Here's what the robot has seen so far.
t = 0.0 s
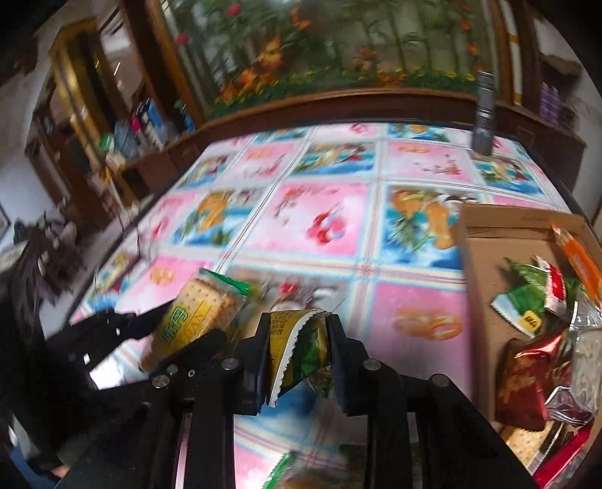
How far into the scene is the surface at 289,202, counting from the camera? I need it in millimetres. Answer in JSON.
{"value_mm": 284}
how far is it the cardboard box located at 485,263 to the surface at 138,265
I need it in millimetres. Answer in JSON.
{"value_mm": 431}
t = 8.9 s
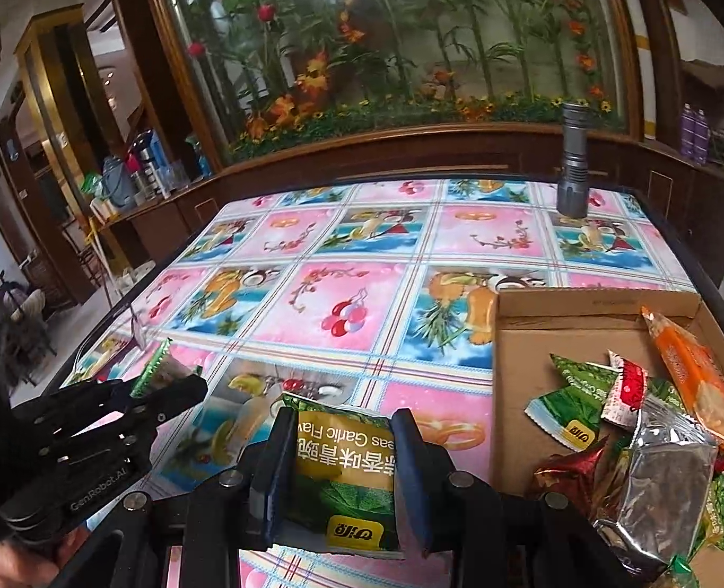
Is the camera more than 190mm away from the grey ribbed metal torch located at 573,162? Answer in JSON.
{"value": true}
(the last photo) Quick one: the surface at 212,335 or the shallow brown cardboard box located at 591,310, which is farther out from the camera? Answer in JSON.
{"value": "surface at 212,335"}
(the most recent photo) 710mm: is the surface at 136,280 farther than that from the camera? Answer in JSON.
{"value": true}
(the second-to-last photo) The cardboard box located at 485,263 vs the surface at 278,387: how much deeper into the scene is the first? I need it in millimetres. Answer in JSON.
{"value_mm": 75}
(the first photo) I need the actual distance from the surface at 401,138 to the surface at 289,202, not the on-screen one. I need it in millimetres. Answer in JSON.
{"value_mm": 255}
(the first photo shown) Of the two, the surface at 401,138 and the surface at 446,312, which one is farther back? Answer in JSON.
{"value": "surface at 401,138"}
